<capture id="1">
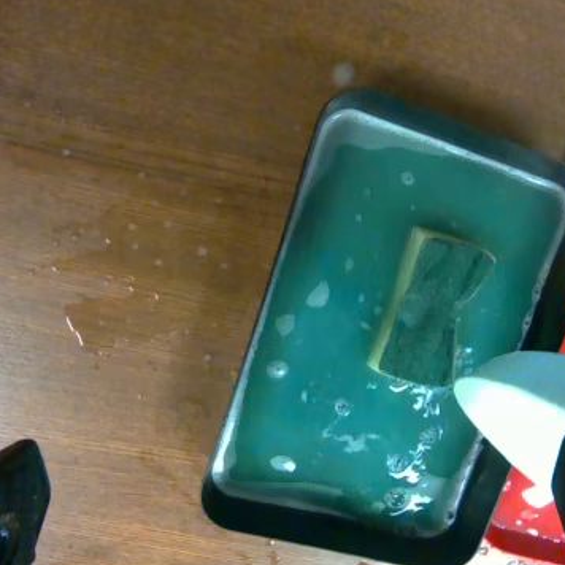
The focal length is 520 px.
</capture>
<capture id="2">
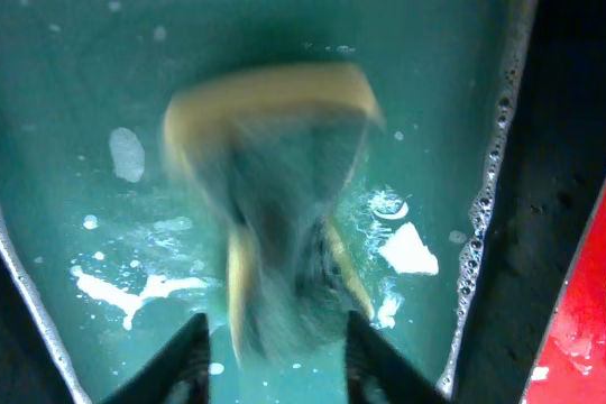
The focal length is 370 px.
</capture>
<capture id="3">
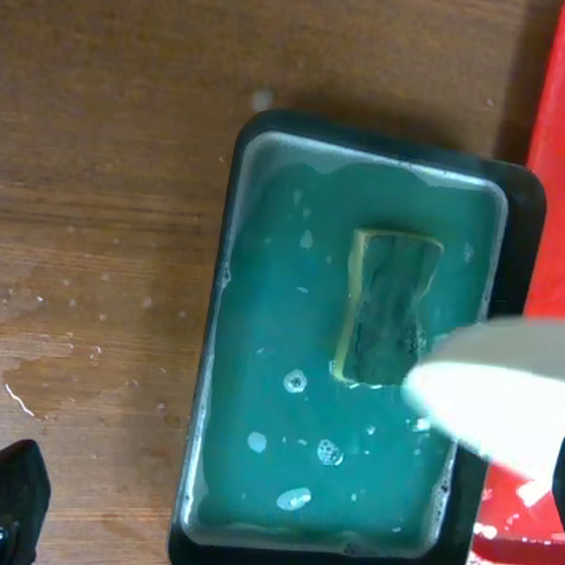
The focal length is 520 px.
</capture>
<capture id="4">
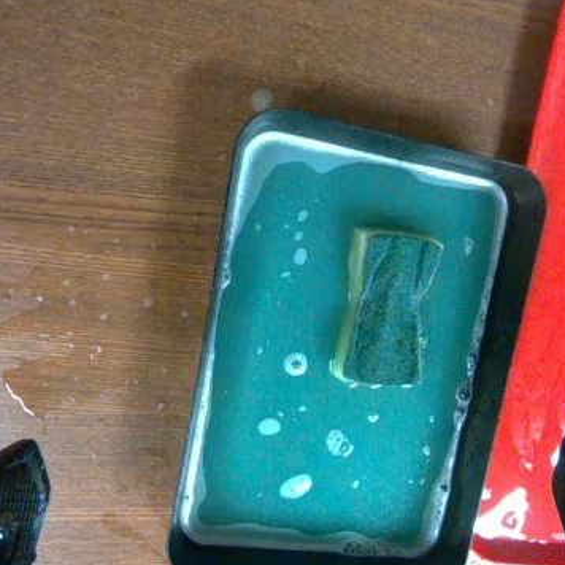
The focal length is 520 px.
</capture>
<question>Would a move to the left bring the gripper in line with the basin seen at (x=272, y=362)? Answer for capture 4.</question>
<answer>Yes</answer>
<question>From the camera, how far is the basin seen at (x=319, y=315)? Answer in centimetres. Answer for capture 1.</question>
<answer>33</answer>
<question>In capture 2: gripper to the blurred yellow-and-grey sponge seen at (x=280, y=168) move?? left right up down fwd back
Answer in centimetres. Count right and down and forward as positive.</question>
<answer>[+0, -4, +2]</answer>
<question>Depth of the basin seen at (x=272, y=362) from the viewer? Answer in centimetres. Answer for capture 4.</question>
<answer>32</answer>
